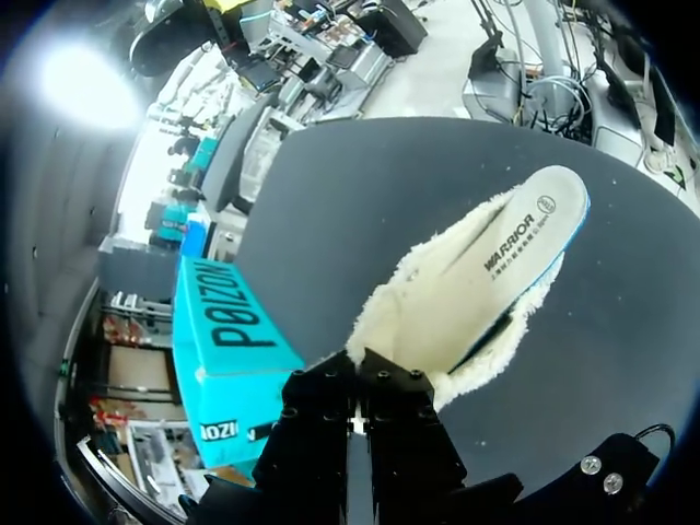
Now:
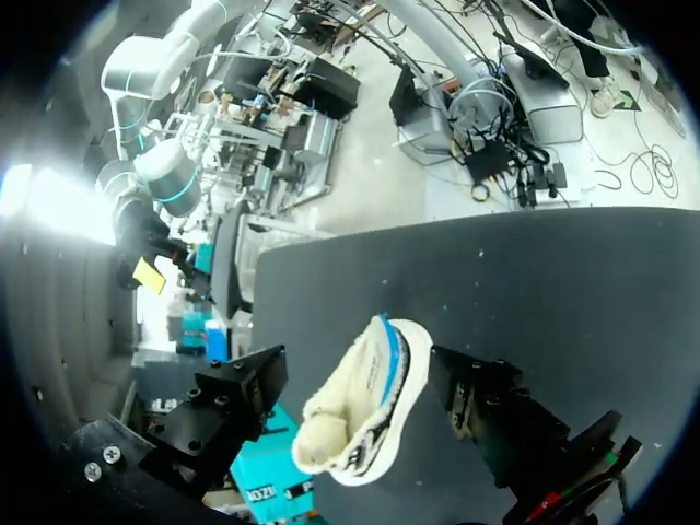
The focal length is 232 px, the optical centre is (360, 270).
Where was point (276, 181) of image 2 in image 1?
[304, 95]
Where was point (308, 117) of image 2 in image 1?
[364, 44]
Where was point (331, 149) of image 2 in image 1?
[376, 81]
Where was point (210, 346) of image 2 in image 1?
[187, 239]
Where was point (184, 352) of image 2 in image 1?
[156, 244]
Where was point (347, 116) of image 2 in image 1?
[403, 58]
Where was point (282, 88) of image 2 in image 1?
[349, 9]
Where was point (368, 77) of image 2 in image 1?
[436, 32]
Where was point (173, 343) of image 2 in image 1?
[148, 232]
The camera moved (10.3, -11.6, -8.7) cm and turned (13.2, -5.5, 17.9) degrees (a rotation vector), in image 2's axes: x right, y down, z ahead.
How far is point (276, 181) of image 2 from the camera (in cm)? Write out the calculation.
Match in image 1: (304, 95)
Lens distortion: too large to triangulate
Depth by eye ≈ 293.2 cm
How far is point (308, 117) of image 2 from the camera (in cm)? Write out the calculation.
Match in image 1: (364, 44)
Lens distortion: too large to triangulate
Depth by eye ≈ 173.0 cm
